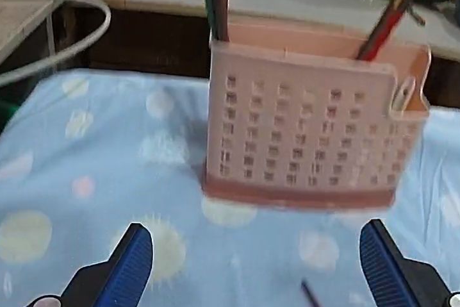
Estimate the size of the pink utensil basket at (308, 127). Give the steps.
True size ≈ 15.8 cm
Edges: (312, 208), (323, 28)
Apparent size = √((323 - 312)² + (208 - 28)²) = 180 px
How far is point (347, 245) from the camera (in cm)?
31.9
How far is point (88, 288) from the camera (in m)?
0.08
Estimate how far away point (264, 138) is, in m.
0.31
